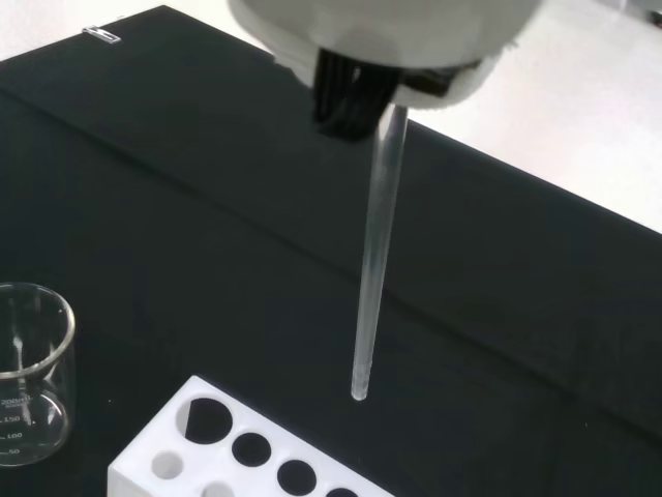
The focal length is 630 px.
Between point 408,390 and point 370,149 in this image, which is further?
point 370,149

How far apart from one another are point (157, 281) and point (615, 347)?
0.431m

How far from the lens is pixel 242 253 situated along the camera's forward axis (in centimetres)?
58.6

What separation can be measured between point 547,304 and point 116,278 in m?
0.410

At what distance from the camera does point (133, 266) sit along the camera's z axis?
1.775ft

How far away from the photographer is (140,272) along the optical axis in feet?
1.764

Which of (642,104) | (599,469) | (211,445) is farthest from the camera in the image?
(642,104)

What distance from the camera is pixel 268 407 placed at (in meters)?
0.468

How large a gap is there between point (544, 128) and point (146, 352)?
2.075 feet

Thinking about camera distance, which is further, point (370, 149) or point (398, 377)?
point (370, 149)

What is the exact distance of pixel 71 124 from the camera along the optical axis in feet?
2.194

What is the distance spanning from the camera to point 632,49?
1084 millimetres

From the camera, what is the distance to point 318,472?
34.7 centimetres

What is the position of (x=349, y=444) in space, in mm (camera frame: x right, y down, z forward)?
(11, 142, 461)

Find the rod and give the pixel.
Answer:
[375,258]

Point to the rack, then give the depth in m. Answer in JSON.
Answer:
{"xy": [222, 445], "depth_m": 0.346}

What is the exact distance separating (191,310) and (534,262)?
37.2 centimetres

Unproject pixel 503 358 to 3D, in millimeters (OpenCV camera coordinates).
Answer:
(150, 97, 564)

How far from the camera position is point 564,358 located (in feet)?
1.908
